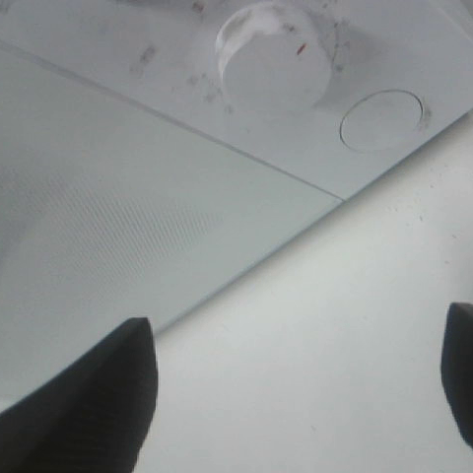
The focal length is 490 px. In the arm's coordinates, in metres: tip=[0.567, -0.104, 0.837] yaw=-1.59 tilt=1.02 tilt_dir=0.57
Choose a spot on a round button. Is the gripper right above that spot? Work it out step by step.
Round button: pixel (380, 120)
Going straight down, the gripper lands at: (459, 381)
Error right in the image ≈ -0.002 m
Error up in the image ≈ 0.102 m
Image right, in the arm's axes = (cos(yaw), sin(yaw)) = (cos(-1.59), sin(-1.59)) = (-0.019, -1.000)
Image up, in the arm's axes = (-sin(yaw), cos(yaw)) = (1.000, -0.019)
Move = error right * image right + error up * image up = -0.002 * (-0.019, -1.000) + 0.102 * (1.000, -0.019) = (0.102, 0.000) m
New position = tip + move = (0.567, -0.104) + (0.102, 0.000) = (0.669, -0.104) m
Length of the move = sqrt(0.102^2 + 0.000^2) = 0.102 m
Lined up (within 0.02 m)? 0.102 >= 0.02, so no
